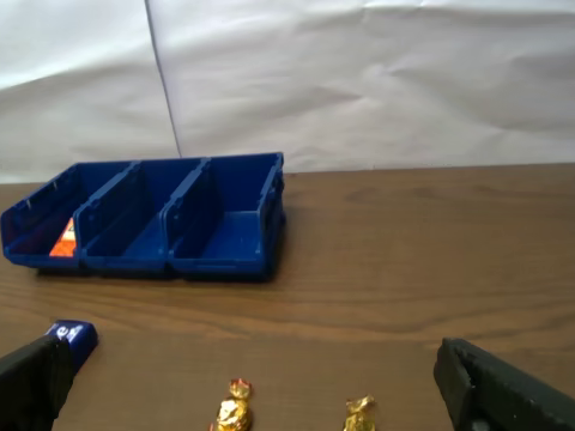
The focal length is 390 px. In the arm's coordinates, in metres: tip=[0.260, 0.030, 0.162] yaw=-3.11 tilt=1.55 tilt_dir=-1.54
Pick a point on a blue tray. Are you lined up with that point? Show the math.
Blue tray: pixel (176, 216)
Spot straight below the gripper: below the image
Error right in the image ≈ -0.100 m
Error up in the image ≈ 0.272 m
Image right, in the arm's axes = (cos(yaw), sin(yaw)) = (cos(-3.11), sin(-3.11)) = (-1.000, -0.032)
Image up, in the arm's axes = (-sin(yaw), cos(yaw)) = (0.032, -1.000)
Move = error right × image right + error up × image up = -0.100 × (-1.000, -0.032) + 0.272 × (0.032, -1.000) = (0.109, -0.269) m
New position = tip + move = (0.260, 0.030) + (0.109, -0.269) = (0.369, -0.239) m
Length of the move = √(0.109² + (-0.269)²) = 0.290 m
Lined up (within 0.02 m)? 0.290 ≥ 0.02, so no
